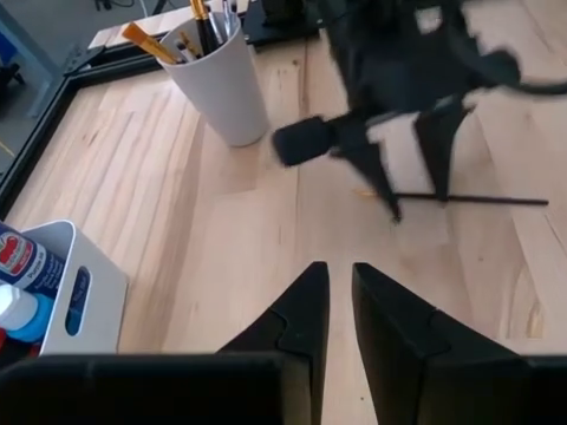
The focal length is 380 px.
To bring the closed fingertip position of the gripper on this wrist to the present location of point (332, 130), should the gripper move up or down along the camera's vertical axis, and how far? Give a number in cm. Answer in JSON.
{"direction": "up", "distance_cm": 7.7}

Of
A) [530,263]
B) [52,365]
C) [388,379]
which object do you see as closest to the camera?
[52,365]

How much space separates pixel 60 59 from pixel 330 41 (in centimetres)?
315.4

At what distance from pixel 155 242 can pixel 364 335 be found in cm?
34.6

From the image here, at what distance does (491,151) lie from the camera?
1.117 ft

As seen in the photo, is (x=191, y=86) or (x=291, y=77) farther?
(x=291, y=77)

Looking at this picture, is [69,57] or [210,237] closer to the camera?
[210,237]

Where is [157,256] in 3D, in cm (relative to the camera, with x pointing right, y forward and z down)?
(-12.5, 38.9, 4.4)

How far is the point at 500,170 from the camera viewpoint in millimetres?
327

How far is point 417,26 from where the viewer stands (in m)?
0.24

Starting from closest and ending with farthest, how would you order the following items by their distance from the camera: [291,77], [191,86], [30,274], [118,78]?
[30,274], [191,86], [291,77], [118,78]

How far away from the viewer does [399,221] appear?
30.4 cm

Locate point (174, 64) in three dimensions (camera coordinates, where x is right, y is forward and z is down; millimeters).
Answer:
(-99, 354, -135)

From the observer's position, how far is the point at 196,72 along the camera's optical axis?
36.0 cm

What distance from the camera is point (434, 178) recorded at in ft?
1.00

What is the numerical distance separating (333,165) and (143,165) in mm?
240

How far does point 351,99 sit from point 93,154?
39.2 cm

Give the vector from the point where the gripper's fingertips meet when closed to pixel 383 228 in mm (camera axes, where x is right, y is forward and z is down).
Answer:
(70, 221, -6)

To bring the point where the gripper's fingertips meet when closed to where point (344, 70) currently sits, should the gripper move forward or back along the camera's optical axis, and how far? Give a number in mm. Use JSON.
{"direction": "forward", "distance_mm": 163}

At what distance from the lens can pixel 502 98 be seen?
371 millimetres

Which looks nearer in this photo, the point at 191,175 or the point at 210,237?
the point at 210,237

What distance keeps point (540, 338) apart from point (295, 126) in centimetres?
21.9

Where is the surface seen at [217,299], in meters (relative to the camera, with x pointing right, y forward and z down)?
(-0.057, 0.340, 0.077)

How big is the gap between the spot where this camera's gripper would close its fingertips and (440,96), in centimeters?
16.3

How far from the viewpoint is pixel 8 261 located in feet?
0.99

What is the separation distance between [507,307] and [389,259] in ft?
0.30

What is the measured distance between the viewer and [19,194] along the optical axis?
522mm
